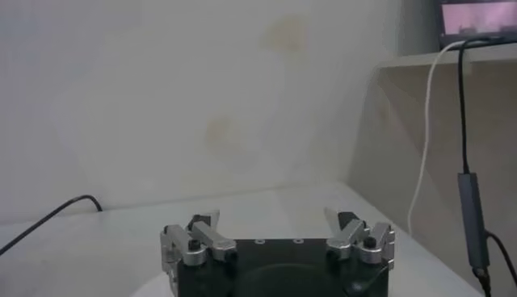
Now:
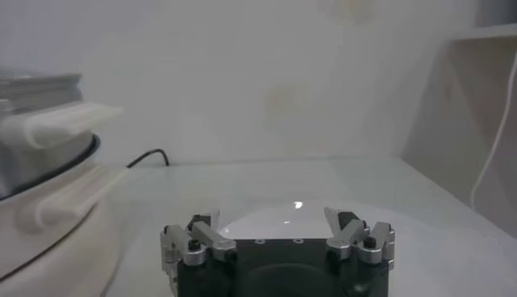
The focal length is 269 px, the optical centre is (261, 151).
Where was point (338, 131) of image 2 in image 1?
[280, 162]
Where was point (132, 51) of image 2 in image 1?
[49, 90]
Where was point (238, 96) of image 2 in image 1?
[173, 132]
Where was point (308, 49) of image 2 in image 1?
[242, 82]
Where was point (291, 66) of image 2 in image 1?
[225, 99]
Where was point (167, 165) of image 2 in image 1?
[99, 210]
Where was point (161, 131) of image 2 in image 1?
[88, 175]
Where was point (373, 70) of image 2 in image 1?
[309, 100]
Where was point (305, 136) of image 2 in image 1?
[248, 169]
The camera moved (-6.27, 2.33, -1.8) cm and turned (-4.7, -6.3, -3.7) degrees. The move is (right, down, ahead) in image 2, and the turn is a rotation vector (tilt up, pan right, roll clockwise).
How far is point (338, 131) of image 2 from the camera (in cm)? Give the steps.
Same point in image 1: (280, 162)
Lens distortion: small
Without the rotation = (280, 162) rotated by (4.7, 6.3, 3.7) degrees = (310, 142)
Disparity in x = 310 - 338 = -28 px
Pixels from centre = 310 - 261 = 49 px
Depth = (focal length * move right - pixels from centre * move ahead) / disparity = (269 * (-6.27) - 49 * (-1.8)) / (-28) = (-1686.63 - (-88.2)) / (-28) = -1598.43 / (-28) = 57.1 cm
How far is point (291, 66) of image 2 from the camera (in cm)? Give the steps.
Same point in image 1: (225, 99)
Lens distortion: small
Without the rotation = (225, 99) rotated by (4.7, 6.3, 3.7) degrees = (259, 75)
Disparity in x = 259 - 291 = -32 px
Pixels from centre = 259 - 261 = -2 px
Depth = (focal length * move right - pixels from centre * move ahead) / disparity = (269 * (-6.27) - (-2) * (-1.8)) / (-32) = (-1686.63 - 3.6) / (-32) = -1690.23 / (-32) = 52.8 cm
